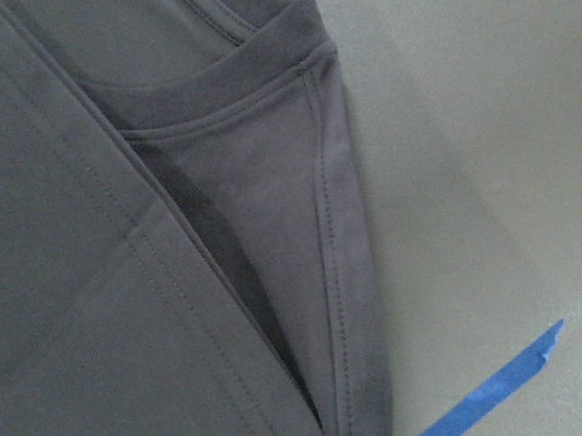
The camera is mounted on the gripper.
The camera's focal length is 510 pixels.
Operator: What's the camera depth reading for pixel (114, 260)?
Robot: 0.208 m.
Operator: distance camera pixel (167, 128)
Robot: 0.208 m.
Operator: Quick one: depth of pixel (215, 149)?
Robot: 0.207 m.
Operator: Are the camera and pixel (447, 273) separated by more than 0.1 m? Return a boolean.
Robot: True
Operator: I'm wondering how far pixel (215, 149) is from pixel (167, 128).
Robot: 0.021 m.
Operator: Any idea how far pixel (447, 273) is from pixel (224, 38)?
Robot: 0.126 m.
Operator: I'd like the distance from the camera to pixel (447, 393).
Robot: 0.195 m.
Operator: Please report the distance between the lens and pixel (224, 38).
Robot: 0.204 m.
